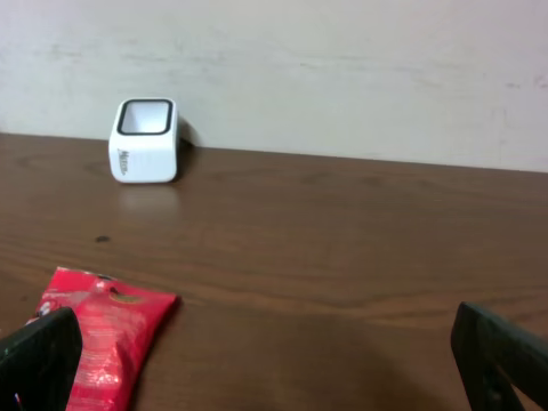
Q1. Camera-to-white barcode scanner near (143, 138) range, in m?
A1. 0.480

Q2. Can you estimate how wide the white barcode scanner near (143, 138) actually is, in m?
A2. 0.086

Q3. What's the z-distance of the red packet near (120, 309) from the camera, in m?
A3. 0.270

